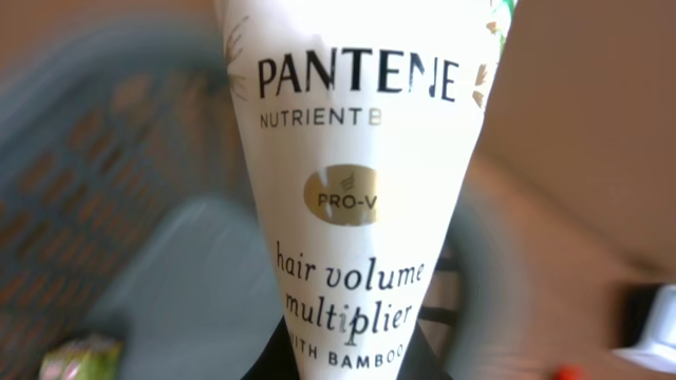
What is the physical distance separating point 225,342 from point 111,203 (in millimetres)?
187

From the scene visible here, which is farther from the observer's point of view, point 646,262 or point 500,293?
point 646,262

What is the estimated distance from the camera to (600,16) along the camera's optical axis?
0.363 meters

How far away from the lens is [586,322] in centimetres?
52.9

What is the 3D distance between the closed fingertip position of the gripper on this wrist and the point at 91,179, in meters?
0.257

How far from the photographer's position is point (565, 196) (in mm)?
581

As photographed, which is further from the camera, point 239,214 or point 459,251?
point 459,251

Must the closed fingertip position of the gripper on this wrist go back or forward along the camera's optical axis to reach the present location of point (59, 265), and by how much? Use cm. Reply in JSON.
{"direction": "forward", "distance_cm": 18.8}

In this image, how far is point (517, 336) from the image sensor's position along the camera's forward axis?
1.619ft

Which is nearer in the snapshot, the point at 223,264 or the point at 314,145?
the point at 314,145

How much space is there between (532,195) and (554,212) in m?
0.047

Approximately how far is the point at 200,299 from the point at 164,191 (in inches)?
4.90

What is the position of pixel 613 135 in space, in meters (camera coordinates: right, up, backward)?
(0.368, 0.074, -0.455)

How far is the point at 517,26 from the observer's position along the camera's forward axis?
0.420 meters

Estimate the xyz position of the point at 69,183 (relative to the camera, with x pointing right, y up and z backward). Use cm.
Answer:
(-19.7, 0.6, -24.7)

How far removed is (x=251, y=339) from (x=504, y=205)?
0.428 m

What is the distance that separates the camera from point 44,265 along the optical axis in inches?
10.63

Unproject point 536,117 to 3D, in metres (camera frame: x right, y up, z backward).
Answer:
(0.289, 0.108, -0.500)

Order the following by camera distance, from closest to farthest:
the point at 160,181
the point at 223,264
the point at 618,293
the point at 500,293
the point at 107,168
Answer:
1. the point at 107,168
2. the point at 160,181
3. the point at 223,264
4. the point at 500,293
5. the point at 618,293

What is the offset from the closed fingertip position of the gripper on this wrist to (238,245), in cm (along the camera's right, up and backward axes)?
(-11.7, -3.0, -30.7)

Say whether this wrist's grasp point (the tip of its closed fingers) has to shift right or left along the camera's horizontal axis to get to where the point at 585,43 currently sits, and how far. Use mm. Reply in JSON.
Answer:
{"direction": "right", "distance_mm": 285}

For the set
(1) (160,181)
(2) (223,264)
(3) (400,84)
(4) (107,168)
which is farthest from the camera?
(2) (223,264)

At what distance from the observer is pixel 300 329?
62 millimetres

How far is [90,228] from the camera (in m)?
0.290

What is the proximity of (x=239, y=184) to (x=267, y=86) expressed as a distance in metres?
0.363

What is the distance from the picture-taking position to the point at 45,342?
1.044 ft
